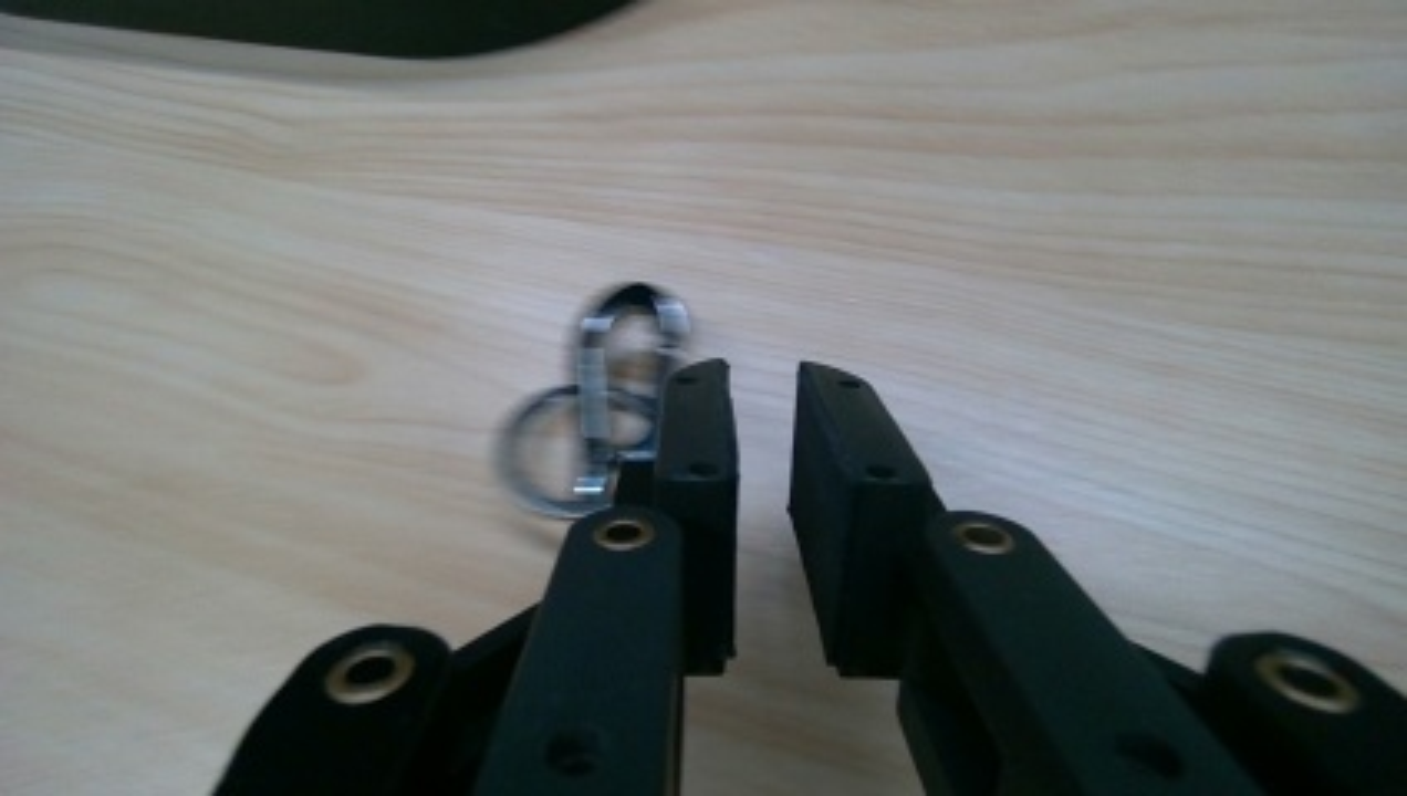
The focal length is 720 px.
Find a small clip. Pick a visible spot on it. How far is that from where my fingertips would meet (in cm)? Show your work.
Where the fingertips would meet: pixel (758, 453), depth ≈ 11.2 cm
Small clip: pixel (638, 300), depth ≈ 14.9 cm
Ahead = object depth - fingertip depth = 14.9 - 11.2 = 3.7 cm
Right of the fingertips ≈ -2.2 cm
Down from the fingertips ≈ -2.9 cm
Straight-line distance = √(ahead² + right² + down²) = √(3.7² + (-2.2)² + (-2.9)²) = 5.2 cm
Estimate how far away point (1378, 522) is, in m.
0.112
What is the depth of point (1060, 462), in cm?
12.3
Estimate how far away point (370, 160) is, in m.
0.182
